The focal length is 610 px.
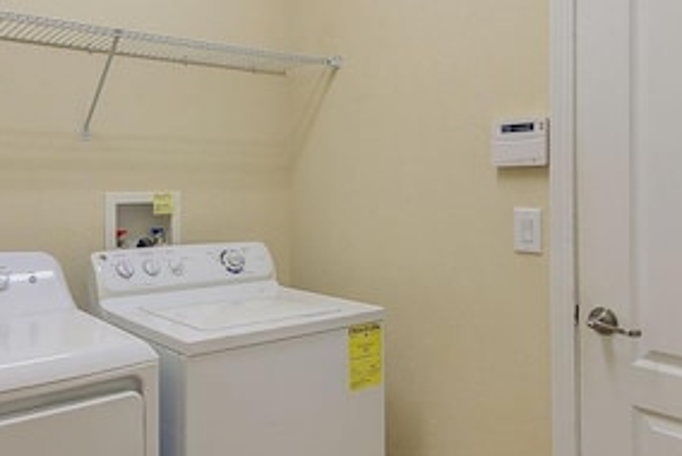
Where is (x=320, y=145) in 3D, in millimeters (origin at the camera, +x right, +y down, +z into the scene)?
(-98, -329, 2375)

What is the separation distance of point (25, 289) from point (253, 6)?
141 centimetres

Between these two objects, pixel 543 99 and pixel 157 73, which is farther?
pixel 157 73

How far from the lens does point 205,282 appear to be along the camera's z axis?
1.99 meters

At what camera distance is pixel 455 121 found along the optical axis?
192 centimetres

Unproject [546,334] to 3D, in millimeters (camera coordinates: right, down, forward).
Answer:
(525, 276, 1768)

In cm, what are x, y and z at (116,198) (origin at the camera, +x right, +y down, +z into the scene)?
(-77, -10, 197)

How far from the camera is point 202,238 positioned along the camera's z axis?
7.28ft

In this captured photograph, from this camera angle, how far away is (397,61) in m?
2.07

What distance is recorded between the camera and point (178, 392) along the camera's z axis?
1.43m

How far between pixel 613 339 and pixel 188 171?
1404 millimetres

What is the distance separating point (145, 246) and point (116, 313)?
0.44 m

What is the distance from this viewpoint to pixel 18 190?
176cm

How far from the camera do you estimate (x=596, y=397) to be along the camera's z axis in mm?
1696

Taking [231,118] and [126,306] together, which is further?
[231,118]

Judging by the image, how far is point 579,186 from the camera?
1.67 metres

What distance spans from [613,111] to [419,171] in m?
0.61

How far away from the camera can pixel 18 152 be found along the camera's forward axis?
1748mm

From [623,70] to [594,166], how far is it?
239 mm

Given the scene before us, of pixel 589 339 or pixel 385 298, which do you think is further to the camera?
pixel 385 298

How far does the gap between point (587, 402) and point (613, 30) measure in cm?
93
